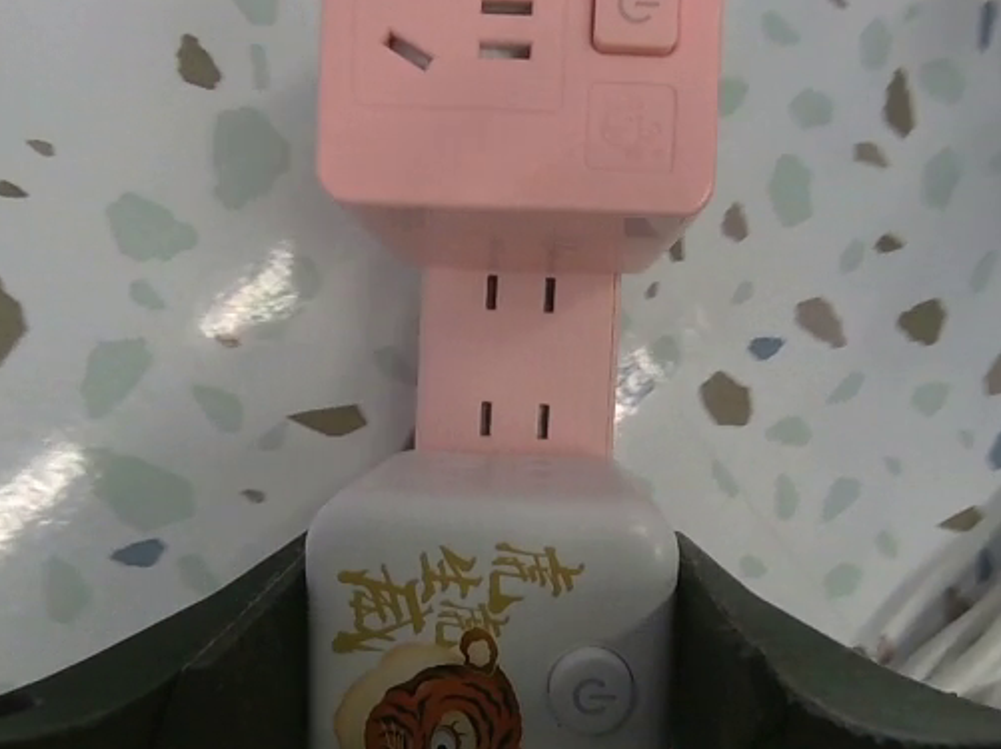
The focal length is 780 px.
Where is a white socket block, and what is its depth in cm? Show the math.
Pixel: (492, 594)
Edge pixels: (311, 648), (670, 658)
Size in the image = sqrt((670 - 311)**2 + (658 - 648)**2) = 359 px
Physical size ~ 5.3 cm
Distance = focal length * physical size / size in the image = 780 * 5.3 / 359 = 11.5 cm
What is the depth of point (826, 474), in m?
0.244
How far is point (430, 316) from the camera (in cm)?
16.8
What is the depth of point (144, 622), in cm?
18.4
